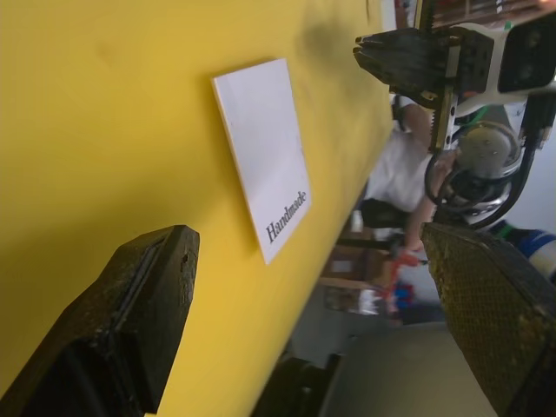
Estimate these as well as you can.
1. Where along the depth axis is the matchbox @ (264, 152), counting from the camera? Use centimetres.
16.5
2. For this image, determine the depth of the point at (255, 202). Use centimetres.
16.0
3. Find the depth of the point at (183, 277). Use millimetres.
86
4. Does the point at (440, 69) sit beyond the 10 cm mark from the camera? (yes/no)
yes
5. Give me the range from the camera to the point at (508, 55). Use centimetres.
20.9
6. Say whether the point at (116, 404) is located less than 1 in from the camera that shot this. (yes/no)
no
